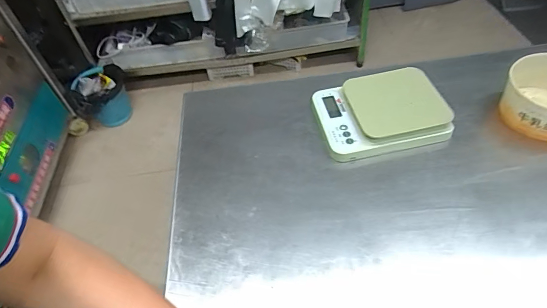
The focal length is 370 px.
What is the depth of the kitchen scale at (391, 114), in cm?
60.2
